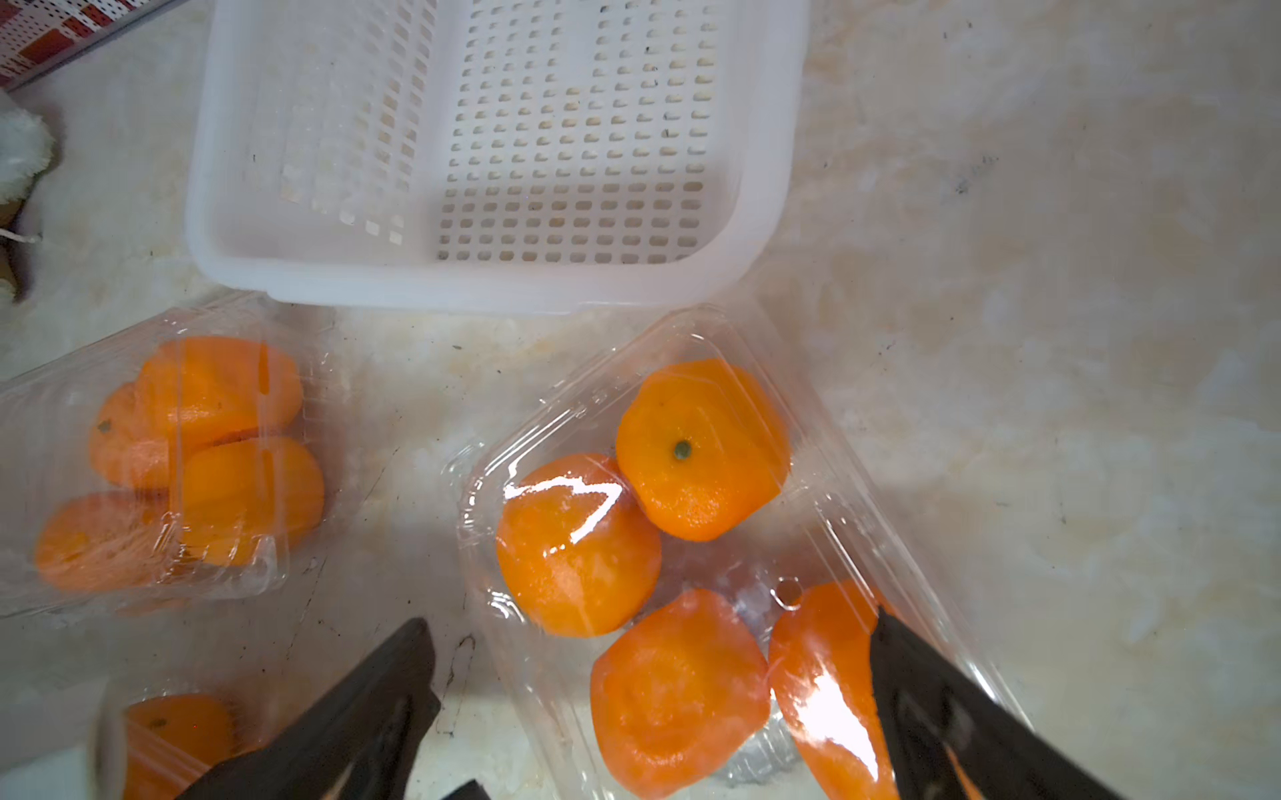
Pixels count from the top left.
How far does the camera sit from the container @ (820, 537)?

8.6 in.

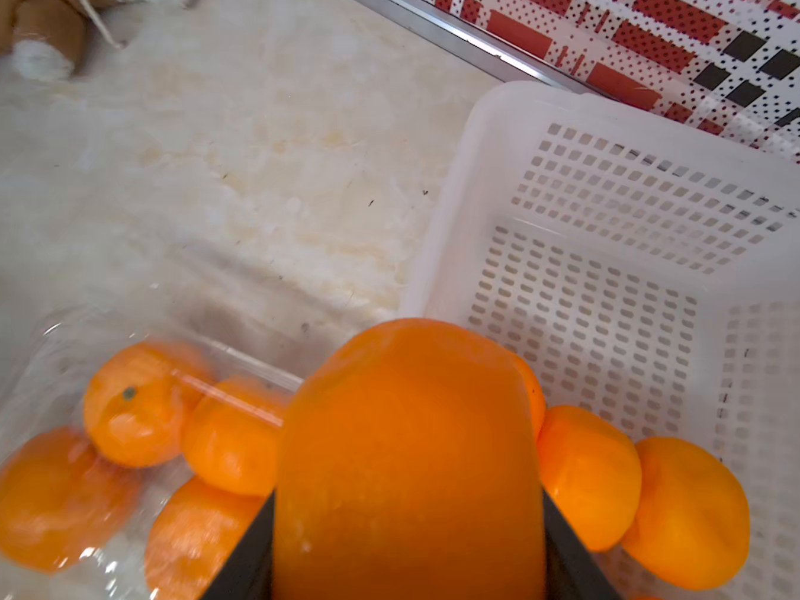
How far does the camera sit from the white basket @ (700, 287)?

12.9 in.

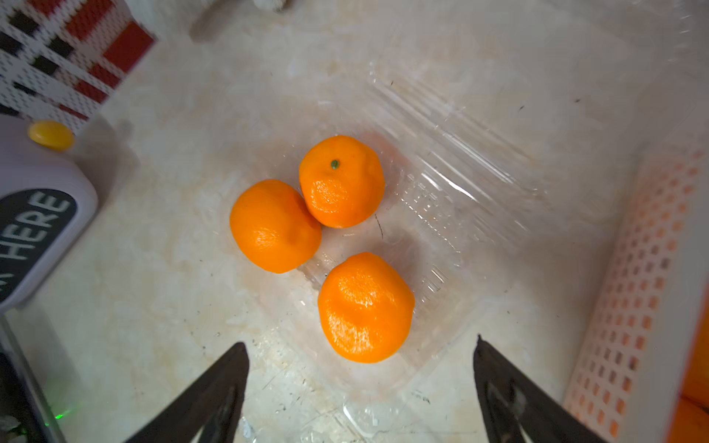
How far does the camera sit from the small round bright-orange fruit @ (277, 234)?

7.7 in.

